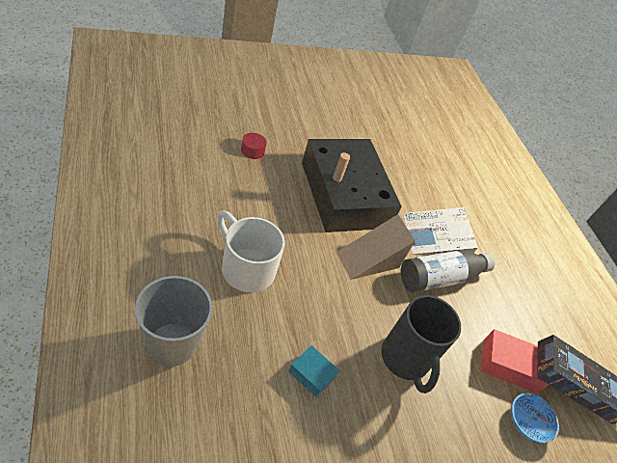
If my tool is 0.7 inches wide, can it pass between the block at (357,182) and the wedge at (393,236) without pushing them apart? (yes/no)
yes
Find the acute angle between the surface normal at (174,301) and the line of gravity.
82 degrees
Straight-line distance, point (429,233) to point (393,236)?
4.4 inches
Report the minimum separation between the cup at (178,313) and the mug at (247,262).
3.0 inches
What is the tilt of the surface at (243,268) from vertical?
0 degrees
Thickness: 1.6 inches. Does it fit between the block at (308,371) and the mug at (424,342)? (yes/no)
yes
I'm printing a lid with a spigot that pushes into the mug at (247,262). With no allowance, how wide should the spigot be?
2.9 inches
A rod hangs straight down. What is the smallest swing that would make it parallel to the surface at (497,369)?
1 degree
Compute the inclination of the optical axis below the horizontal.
48 degrees
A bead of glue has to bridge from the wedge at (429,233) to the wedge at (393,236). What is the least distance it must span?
1.5 inches
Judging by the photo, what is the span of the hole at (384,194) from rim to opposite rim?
0.8 inches
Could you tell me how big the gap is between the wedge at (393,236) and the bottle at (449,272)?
0.2 inches
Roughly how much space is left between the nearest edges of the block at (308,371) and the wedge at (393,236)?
5.6 inches
